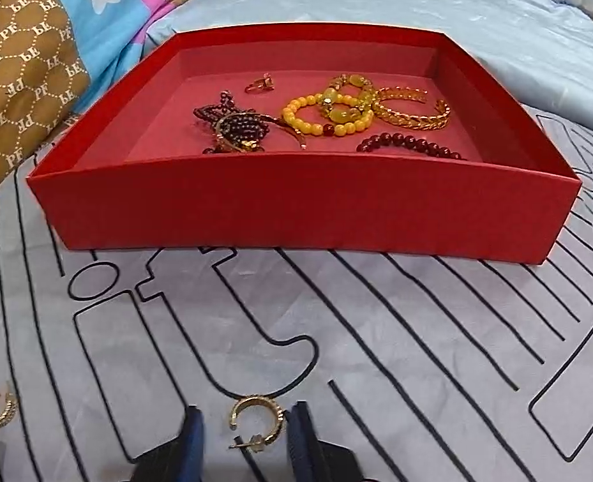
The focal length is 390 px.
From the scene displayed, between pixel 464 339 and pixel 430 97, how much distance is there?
0.746 ft

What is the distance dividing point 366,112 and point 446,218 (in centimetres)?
13.4

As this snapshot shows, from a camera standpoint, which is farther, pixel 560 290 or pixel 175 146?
pixel 175 146

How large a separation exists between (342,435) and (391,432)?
1.7 centimetres

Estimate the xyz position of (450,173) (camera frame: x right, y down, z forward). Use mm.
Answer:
(57, -27, 138)

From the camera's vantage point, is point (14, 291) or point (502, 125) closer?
point (14, 291)

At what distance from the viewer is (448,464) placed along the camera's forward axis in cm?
10.7

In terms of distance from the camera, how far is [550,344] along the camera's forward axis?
0.137 metres

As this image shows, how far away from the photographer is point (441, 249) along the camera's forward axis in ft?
0.546

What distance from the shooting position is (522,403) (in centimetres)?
12.0

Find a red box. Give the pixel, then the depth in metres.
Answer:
[309,212], 0.158 metres

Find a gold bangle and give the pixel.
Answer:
(412, 110)

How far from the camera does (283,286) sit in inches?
6.32

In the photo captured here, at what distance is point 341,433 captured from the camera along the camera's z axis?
0.116 meters

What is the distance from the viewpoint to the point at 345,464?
8.0 cm

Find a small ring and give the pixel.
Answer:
(261, 83)

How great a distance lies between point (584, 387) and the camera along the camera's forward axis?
122 mm

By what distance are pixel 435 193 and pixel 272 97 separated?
0.630ft

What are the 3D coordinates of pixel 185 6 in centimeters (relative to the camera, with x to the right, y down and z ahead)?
(-14.1, -34.6, 48.1)

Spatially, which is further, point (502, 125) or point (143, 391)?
point (502, 125)
